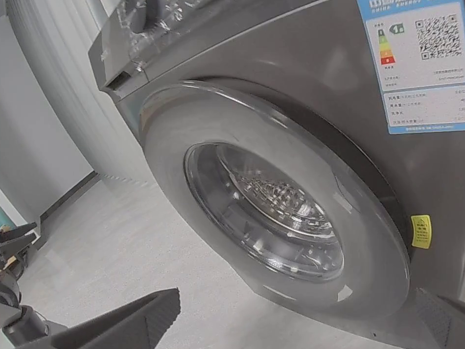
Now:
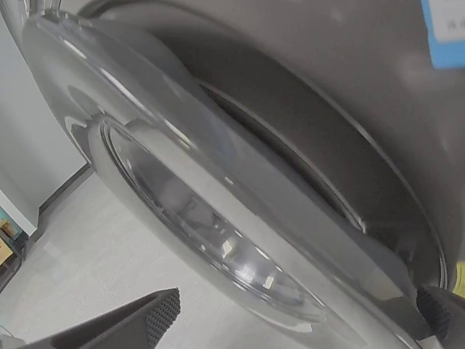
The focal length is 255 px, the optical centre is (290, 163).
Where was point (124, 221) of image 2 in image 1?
[134, 230]
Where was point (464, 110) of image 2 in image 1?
[403, 146]
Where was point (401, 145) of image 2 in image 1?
[382, 159]
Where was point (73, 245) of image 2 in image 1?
[81, 253]
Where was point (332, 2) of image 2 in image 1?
[359, 110]
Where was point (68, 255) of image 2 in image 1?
[75, 262]
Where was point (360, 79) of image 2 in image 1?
[367, 135]
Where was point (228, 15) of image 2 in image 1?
[316, 105]
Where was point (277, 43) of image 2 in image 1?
[336, 119]
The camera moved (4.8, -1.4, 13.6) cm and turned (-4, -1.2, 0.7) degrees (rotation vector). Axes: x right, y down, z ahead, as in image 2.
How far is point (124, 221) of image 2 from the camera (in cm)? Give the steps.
Same point in image 1: (134, 230)
Lens distortion: too large to triangulate
Depth by eye ≈ 141.5 cm
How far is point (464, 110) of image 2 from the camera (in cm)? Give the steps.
Same point in image 1: (403, 146)
Lens distortion: too large to triangulate
Depth by eye ≈ 6.3 cm
